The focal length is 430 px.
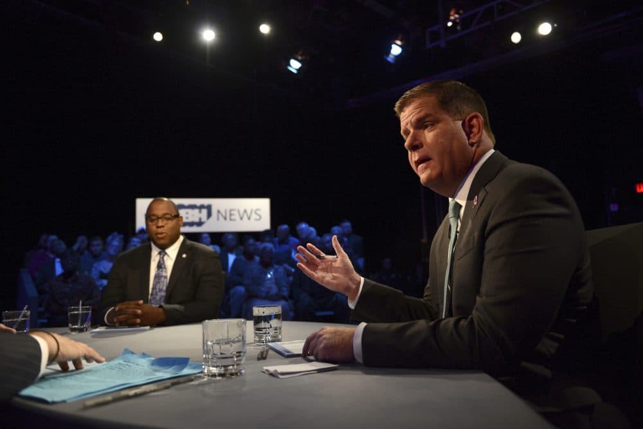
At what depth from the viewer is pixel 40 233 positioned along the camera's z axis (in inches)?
282

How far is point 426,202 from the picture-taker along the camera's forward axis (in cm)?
853

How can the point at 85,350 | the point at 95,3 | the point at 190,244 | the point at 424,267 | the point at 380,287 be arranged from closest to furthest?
1. the point at 85,350
2. the point at 380,287
3. the point at 190,244
4. the point at 95,3
5. the point at 424,267

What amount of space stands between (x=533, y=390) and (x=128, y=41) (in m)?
6.46

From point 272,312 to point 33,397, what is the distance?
0.77 meters

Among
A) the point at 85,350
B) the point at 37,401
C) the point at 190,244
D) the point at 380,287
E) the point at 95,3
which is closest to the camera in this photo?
the point at 37,401

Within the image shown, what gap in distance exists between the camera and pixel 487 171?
4.16ft

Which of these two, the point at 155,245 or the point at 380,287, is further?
the point at 155,245

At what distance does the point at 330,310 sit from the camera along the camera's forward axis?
16.0 feet

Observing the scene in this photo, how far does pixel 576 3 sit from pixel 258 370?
5.95 meters

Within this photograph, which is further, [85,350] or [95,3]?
[95,3]

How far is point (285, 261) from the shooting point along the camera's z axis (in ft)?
21.0

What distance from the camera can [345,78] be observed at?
7910mm

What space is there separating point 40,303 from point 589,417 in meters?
5.01

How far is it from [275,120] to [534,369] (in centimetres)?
822

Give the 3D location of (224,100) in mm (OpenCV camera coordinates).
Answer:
(-1844, -2155, 8133)

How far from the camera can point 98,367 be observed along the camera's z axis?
103cm

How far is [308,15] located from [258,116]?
2714 millimetres

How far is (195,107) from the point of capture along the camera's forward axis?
26.0 feet

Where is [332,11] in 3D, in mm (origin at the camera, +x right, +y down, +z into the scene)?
(158, -3015, 6395)

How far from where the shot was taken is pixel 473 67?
20.8 feet

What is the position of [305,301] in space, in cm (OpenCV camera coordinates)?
(-18, 99, 492)

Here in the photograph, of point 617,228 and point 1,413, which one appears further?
point 617,228
